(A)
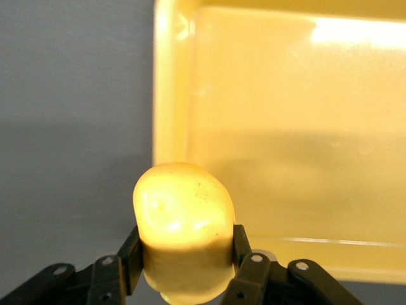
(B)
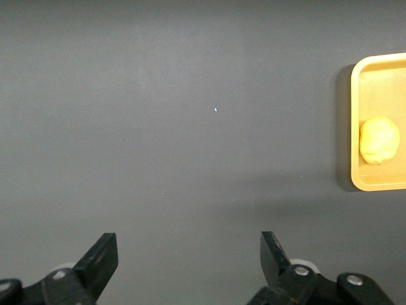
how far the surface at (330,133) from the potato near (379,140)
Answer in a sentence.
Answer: I'd say 85 mm.
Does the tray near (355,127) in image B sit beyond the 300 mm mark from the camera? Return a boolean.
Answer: True
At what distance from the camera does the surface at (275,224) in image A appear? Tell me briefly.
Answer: 254 mm, roughly.
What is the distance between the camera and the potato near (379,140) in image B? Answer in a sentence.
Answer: It's roughly 455 mm from the lens.
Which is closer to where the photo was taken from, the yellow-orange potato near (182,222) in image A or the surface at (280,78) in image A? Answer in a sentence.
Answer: Pretty sure it's the yellow-orange potato near (182,222) in image A.
